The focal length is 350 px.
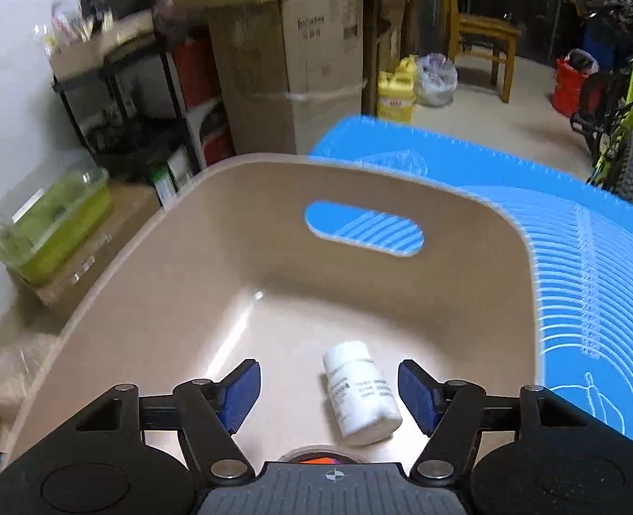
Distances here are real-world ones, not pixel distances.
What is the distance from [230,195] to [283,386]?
0.137 m

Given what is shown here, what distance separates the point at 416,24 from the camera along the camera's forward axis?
1433 millimetres

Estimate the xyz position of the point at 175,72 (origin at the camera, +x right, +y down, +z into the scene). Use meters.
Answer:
(-0.373, -0.491, 0.776)

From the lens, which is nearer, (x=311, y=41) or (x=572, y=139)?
(x=311, y=41)

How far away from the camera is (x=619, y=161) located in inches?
21.29

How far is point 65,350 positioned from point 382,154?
0.392m

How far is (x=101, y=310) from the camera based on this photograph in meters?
0.158

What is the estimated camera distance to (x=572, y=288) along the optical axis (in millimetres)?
267

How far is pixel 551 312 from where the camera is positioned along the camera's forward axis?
0.254 m

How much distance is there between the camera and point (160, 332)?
20.4cm

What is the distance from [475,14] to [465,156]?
108.62 inches

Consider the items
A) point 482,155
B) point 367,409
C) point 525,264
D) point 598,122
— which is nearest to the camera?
point 525,264

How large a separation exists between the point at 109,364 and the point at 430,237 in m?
0.204

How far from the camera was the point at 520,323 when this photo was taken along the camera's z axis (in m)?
0.137

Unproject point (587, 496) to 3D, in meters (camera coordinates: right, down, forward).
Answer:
(0.046, 0.039, 0.035)

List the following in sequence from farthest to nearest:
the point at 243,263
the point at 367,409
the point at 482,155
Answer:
the point at 482,155 → the point at 243,263 → the point at 367,409

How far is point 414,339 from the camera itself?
250 mm

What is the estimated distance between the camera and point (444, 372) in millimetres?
229

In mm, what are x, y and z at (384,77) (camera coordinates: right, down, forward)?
(258, -718, 1241)

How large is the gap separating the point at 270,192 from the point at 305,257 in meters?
0.057

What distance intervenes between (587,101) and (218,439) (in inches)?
68.69

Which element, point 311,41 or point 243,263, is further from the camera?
point 311,41

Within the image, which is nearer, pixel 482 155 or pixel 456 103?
pixel 482 155
